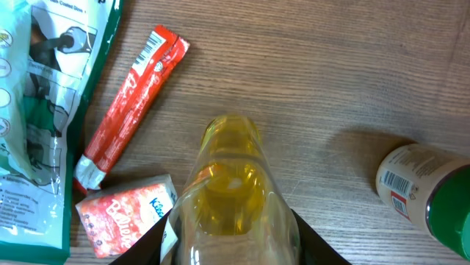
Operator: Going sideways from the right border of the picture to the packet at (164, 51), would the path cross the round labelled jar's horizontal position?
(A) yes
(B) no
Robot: (A) yes
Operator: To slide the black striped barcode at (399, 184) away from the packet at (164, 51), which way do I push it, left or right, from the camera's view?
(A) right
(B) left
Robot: (A) right
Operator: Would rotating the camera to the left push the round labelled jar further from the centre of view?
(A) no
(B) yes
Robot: (B) yes
